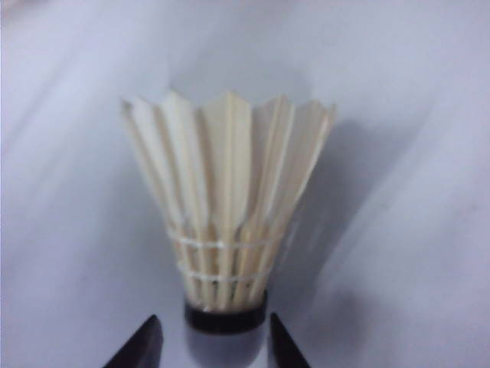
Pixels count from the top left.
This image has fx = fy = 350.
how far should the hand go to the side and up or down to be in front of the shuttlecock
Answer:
0.003 meters to the right, 0.040 meters up
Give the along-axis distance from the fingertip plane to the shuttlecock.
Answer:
0.015 meters
